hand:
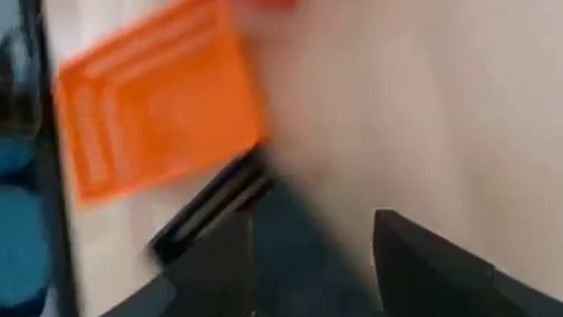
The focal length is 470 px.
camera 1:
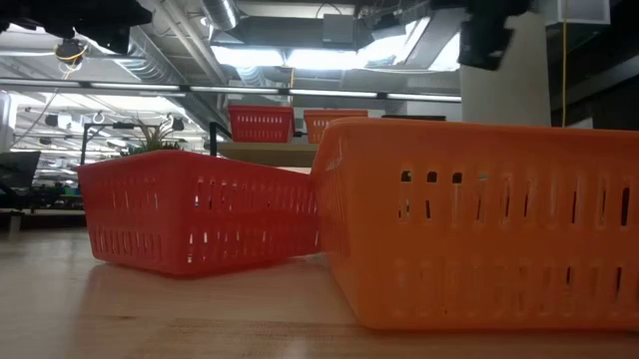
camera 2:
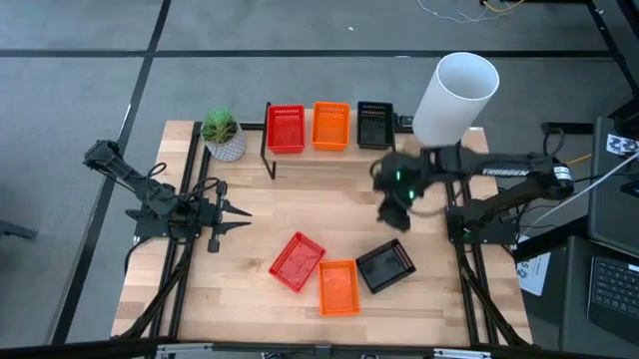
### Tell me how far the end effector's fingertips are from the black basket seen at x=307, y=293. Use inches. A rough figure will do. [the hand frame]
The black basket seen at x=307, y=293 is 9in away.

